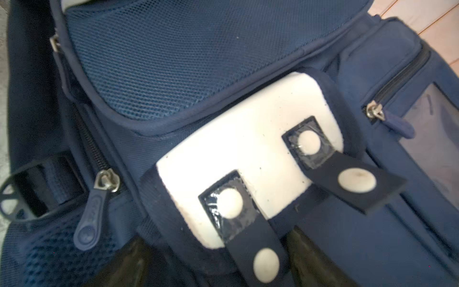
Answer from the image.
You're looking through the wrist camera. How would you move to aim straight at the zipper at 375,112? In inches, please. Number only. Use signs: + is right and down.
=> 4.6, -2.0
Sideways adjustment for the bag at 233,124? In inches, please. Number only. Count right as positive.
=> 0.4
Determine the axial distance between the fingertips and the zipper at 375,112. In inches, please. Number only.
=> 2.0
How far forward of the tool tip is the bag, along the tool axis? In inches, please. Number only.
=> 0.7
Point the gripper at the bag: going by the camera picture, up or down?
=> up
